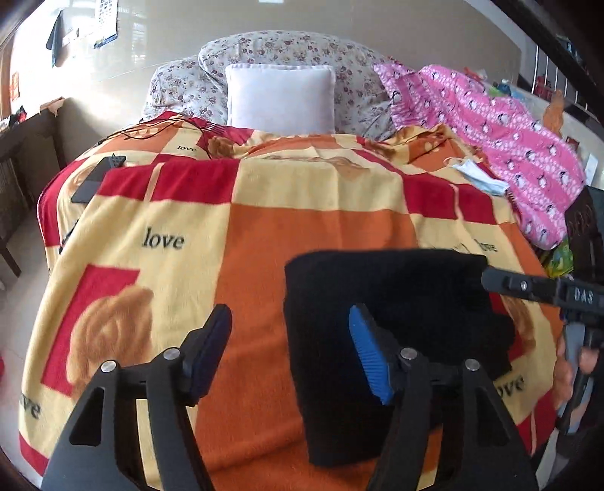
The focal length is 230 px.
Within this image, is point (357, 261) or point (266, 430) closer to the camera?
point (266, 430)

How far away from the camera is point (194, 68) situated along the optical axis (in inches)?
26.43

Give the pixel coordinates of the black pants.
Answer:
(393,332)

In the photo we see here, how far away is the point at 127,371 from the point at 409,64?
4.899 ft

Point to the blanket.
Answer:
(264, 212)

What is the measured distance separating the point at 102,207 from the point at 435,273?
39.0 cm

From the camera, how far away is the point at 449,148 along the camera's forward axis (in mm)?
582

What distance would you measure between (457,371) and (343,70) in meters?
1.007

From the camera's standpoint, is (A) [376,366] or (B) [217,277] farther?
(B) [217,277]

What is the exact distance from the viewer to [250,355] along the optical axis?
16.5 centimetres

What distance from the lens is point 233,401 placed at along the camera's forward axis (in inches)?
5.38

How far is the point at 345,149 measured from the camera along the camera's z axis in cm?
50.5

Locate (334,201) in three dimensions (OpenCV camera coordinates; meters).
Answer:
(0.056, -0.057, 0.289)

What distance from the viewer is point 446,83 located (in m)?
0.766

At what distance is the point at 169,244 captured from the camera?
0.774ft

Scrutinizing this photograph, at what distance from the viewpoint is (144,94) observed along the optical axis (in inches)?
35.11

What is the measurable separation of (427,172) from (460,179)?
13.2 cm

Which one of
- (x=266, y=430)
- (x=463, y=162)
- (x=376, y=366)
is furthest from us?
(x=463, y=162)

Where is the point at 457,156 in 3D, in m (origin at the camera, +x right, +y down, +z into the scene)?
(0.519, -0.280, 0.544)
